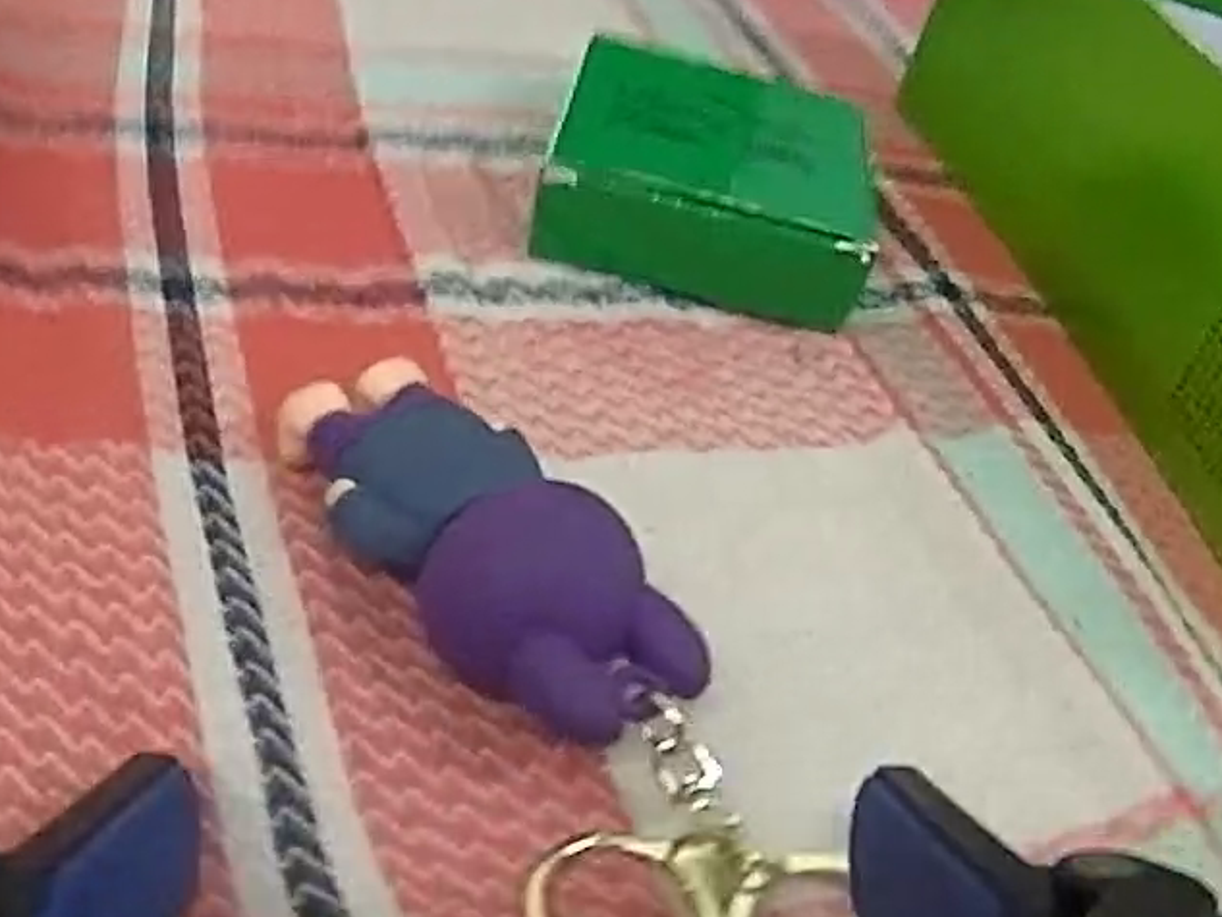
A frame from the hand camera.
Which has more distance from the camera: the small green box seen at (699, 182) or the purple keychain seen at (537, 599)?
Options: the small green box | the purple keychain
the small green box
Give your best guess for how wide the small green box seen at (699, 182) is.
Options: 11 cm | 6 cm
6 cm
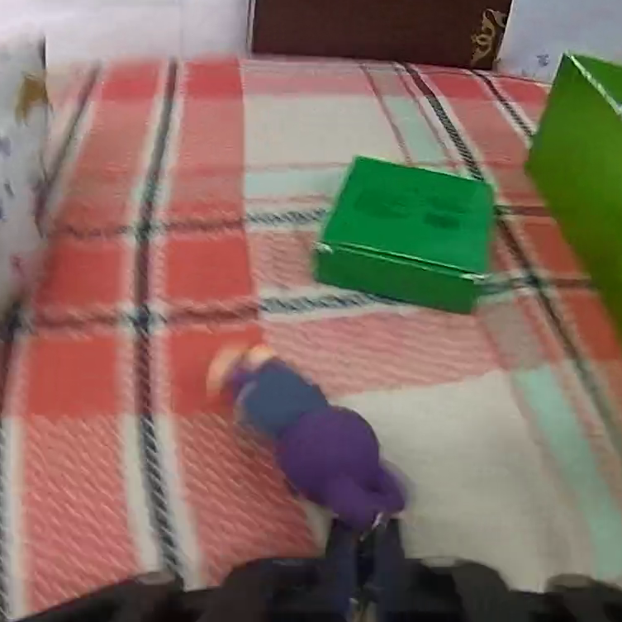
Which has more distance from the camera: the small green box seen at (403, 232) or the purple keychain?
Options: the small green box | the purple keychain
the small green box
